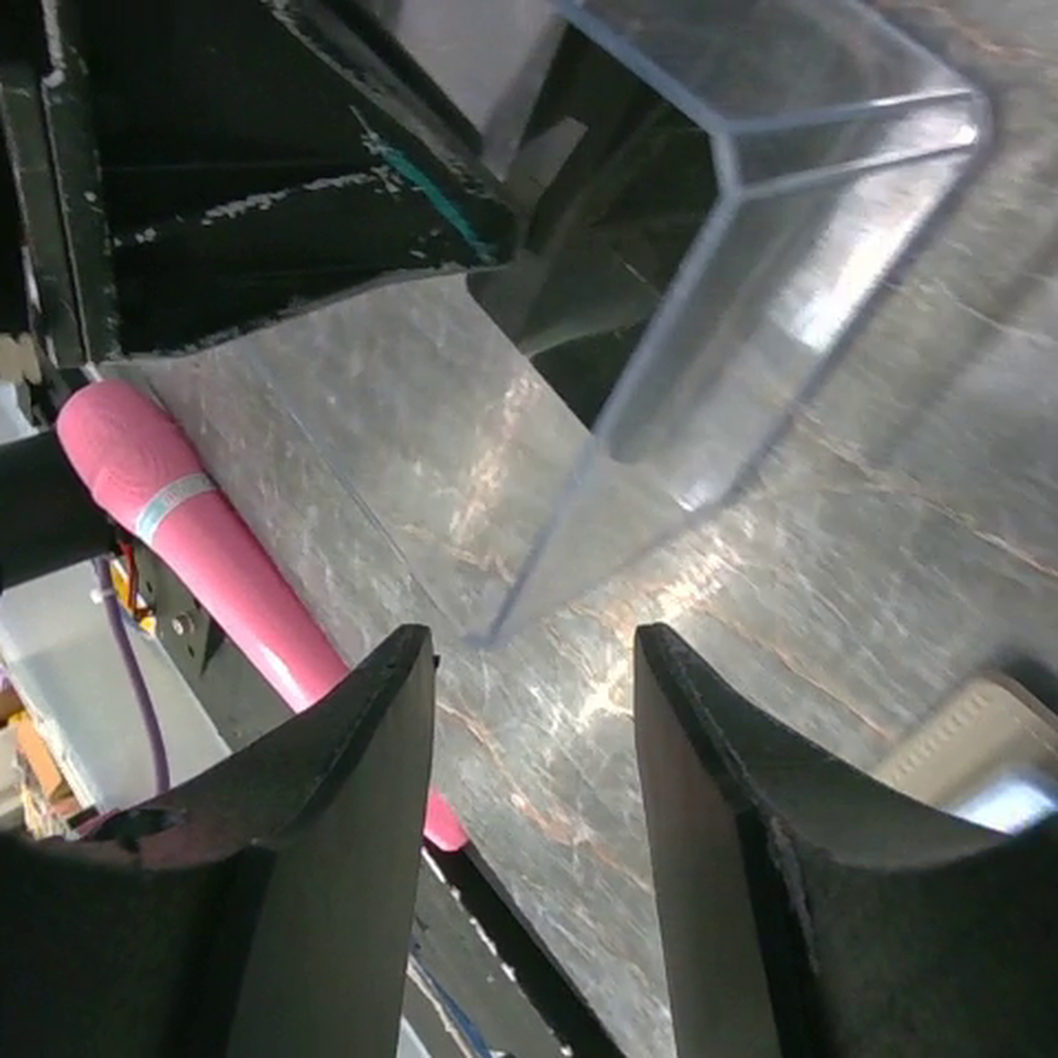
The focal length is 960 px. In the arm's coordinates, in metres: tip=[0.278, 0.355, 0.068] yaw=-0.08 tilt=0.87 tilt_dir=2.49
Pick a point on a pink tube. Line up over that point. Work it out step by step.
Pink tube: at (197, 563)
Spot straight below the gripper: (751, 525)
Error right in the image ~ -0.233 m
Error up in the image ~ -0.089 m
Image right, in the arm's axes = (cos(yaw), sin(yaw)) = (cos(-0.08), sin(-0.08)) = (0.997, -0.080)
Image up, in the arm's axes = (-sin(yaw), cos(yaw)) = (0.080, 0.997)
Move = error right * image right + error up * image up = -0.233 * (0.997, -0.080) + (-0.089) * (0.080, 0.997) = (-0.239, -0.070) m
Target = tip + move = (0.278, 0.355) + (-0.239, -0.070) = (0.039, 0.285) m
Length of the move = sqrt((-0.239)**2 + (-0.070)**2) = 0.249 m
Lined up already (within 0.02 m)? 0.249 >= 0.02, so no
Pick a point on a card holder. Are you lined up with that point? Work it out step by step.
Card holder: at (1021, 763)
Spot straight below the gripper: (751, 525)
Error right in the image ~ 0.059 m
Error up in the image ~ -0.021 m
Image right, in the arm's axes = (cos(yaw), sin(yaw)) = (cos(-0.08), sin(-0.08)) = (0.997, -0.080)
Image up, in the arm's axes = (-sin(yaw), cos(yaw)) = (0.080, 0.997)
Move = error right * image right + error up * image up = 0.059 * (0.997, -0.080) + (-0.021) * (0.080, 0.997) = (0.057, -0.026) m
Target = tip + move = (0.278, 0.355) + (0.057, -0.026) = (0.335, 0.329) m
Length of the move = sqrt(0.057**2 + (-0.026)**2) = 0.063 m
Lined up (within 0.02 m)? 0.063 >= 0.02, so no
